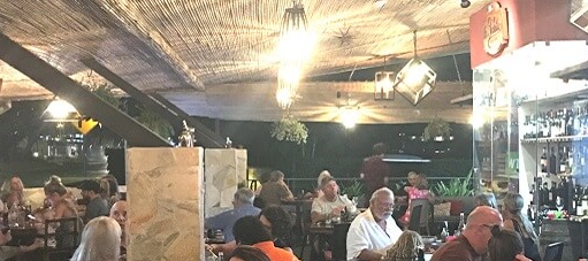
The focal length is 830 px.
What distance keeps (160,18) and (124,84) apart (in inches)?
102

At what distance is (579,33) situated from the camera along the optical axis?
7756 millimetres

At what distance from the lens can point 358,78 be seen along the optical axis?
17.0 meters

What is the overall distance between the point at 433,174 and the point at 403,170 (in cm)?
69

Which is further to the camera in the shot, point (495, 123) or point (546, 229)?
point (495, 123)

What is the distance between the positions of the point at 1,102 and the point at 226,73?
3.49 metres

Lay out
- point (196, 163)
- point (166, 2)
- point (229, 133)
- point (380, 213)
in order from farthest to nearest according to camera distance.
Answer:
point (229, 133) > point (380, 213) > point (166, 2) > point (196, 163)

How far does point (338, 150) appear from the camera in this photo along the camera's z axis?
20129mm

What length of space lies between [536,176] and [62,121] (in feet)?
28.2

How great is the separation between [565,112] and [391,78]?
151 inches

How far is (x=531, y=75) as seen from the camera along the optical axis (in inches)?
344

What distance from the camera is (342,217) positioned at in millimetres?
9942

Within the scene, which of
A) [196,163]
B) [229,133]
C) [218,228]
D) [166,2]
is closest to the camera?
[196,163]

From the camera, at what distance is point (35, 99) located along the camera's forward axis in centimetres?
1338

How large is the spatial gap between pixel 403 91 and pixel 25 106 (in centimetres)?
833

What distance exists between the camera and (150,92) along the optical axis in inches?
466

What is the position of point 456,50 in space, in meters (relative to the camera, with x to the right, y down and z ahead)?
(2.61, -1.30, 13.25)

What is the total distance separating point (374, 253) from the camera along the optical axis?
7156 millimetres

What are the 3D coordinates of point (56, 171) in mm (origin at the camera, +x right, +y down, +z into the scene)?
(-5108, 897, 18411)

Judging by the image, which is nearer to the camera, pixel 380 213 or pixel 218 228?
pixel 380 213

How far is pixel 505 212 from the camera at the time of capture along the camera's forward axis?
22.7 ft

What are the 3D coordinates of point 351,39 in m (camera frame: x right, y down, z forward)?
(0.68, -1.07, 9.81)
